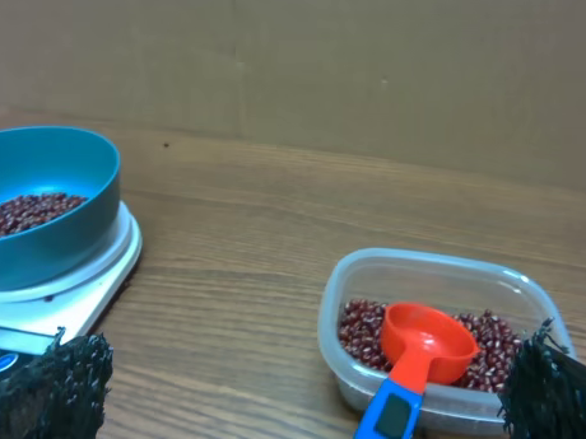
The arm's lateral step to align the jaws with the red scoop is 8.0 cm right.
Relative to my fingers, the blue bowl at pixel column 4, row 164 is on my left.
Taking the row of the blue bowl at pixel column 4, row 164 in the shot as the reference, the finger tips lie below it.
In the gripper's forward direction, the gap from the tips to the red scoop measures 17.6 cm.
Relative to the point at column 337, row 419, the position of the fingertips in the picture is higher.
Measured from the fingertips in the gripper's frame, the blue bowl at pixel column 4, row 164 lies 28.8 cm left, 5.0 cm down and 28.7 cm forward.
